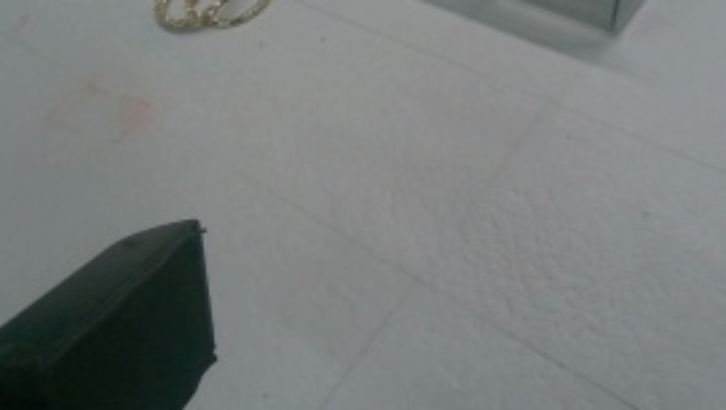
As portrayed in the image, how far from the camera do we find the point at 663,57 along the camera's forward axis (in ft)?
0.752

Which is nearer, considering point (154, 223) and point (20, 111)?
point (154, 223)

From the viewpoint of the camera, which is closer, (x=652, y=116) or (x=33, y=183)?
(x=652, y=116)

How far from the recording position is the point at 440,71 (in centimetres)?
24.9

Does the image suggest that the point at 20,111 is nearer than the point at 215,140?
No

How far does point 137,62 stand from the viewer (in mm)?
292

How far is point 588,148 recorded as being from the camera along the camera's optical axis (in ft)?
0.698

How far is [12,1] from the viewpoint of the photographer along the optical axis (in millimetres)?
340

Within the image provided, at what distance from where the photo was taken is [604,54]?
236mm

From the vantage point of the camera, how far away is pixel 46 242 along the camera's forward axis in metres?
0.243

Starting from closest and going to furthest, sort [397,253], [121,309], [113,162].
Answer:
[121,309]
[397,253]
[113,162]

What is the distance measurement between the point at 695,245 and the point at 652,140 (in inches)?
1.79

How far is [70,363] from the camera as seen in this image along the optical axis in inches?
2.53

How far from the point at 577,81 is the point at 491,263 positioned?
0.297ft

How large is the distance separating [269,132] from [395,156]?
0.056 meters

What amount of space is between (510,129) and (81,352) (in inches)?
7.36

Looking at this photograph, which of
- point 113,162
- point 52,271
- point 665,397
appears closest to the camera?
point 665,397

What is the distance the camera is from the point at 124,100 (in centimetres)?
27.9

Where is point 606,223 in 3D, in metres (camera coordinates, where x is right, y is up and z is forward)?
(0.085, -0.007, 0.195)

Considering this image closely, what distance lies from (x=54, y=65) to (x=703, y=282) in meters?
0.303

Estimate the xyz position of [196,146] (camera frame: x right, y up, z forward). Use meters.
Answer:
(-0.068, 0.025, 0.254)

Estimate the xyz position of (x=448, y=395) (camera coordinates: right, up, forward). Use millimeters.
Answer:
(27, -58, 176)

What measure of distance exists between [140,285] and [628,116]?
7.76 inches
